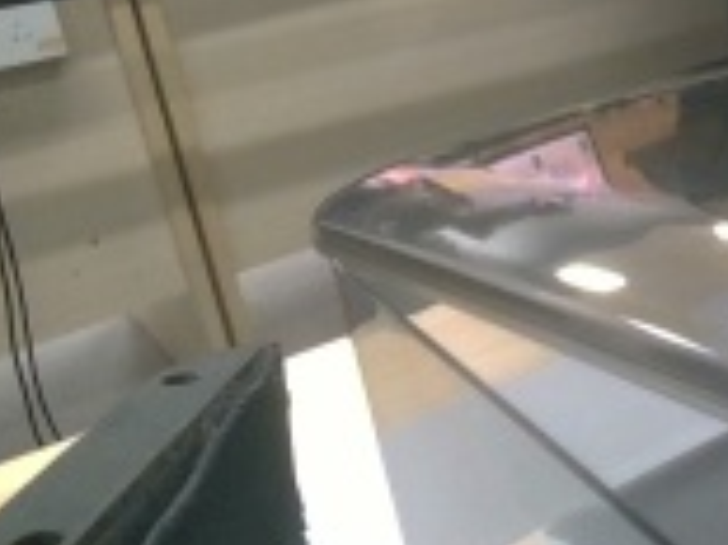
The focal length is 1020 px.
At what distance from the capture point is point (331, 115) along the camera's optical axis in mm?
1507

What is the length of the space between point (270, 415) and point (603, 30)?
1.639 metres

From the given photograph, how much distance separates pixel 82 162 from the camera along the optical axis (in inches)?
53.92

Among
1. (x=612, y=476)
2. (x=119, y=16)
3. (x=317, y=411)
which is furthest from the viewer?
(x=119, y=16)

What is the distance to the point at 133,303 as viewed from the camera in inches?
57.83

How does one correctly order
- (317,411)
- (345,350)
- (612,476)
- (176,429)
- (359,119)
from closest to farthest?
(176,429), (612,476), (317,411), (345,350), (359,119)

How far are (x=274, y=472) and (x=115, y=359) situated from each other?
5.719ft

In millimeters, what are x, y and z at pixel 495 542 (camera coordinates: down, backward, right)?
(44, -165, 21)

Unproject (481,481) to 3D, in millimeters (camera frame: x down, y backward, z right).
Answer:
(33, -160, 19)

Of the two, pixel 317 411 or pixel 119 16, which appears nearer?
pixel 317 411

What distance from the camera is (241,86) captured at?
1.443 meters

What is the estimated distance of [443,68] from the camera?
1551 millimetres

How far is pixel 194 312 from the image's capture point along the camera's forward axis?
60.12 inches

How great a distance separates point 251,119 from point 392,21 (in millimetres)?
243

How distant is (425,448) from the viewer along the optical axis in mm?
181

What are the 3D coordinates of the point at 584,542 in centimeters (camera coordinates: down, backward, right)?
(3.6, -13.0, 2.9)

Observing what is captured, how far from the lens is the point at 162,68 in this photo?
1386mm

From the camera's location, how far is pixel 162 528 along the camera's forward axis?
0.079m

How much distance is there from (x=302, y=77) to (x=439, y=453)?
4.368 ft

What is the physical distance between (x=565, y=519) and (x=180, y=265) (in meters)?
1.374

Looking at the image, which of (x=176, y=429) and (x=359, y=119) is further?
(x=359, y=119)

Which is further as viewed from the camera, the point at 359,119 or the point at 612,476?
the point at 359,119
